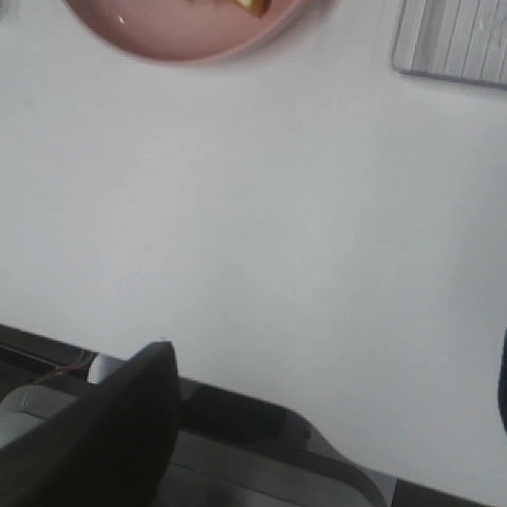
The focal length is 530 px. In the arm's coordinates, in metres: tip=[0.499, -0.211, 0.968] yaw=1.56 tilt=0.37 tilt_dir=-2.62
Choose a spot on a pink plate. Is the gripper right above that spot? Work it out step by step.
Pink plate: pixel (171, 31)
Where the gripper would land: (387, 267)
Offset right in the picture: about -0.143 m
Offset up in the picture: about 0.150 m
Picture right, in the arm's axes = (cos(yaw), sin(yaw)) = (cos(1.56), sin(1.56)) = (0.011, 1.000)
Picture up, in the arm's axes = (-sin(yaw), cos(yaw)) = (-1.000, 0.011)
Move = offset right * picture right + offset up * picture up = -0.143 * (0.011, 1.000) + 0.150 * (-1.000, 0.011) = (-0.152, -0.141) m
Goal = tip + move = (0.499, -0.211) + (-0.152, -0.141) = (0.347, -0.352) m
Length of the move = sqrt((-0.152)^2 + (-0.141)^2) = 0.207 m
Lined up (within 0.02 m)? 0.207 >= 0.02, so no
